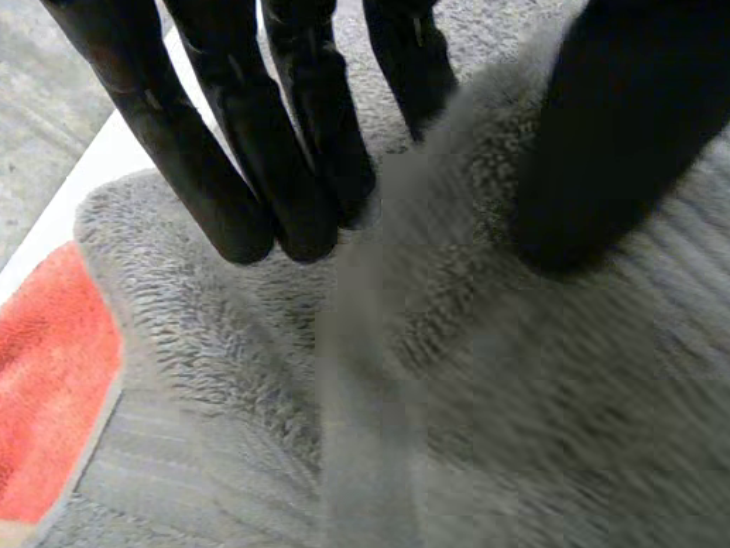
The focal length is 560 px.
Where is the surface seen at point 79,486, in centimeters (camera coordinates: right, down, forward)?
(-8.6, 6.4, 17.0)

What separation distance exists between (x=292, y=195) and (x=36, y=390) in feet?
0.546

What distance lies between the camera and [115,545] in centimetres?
15.2

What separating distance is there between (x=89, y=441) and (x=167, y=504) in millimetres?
44

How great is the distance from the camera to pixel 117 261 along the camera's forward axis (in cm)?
16.8

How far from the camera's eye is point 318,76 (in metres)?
0.127

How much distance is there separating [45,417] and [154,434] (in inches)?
2.95

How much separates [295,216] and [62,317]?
160 mm

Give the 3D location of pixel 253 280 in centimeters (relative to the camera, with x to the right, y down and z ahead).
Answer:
(-3.2, 0.2, 16.0)

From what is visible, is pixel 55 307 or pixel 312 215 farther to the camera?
pixel 55 307

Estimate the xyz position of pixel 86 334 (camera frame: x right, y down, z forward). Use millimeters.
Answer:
(-113, 24, 228)

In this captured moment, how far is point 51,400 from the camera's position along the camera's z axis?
0.715 feet

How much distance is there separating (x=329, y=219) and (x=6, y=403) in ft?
0.595

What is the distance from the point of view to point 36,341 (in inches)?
9.27

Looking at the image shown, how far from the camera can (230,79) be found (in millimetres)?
115

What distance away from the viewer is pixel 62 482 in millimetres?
188

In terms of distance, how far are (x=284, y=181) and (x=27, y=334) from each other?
0.578 feet

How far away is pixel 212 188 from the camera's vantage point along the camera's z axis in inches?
4.59

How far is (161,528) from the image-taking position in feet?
0.487
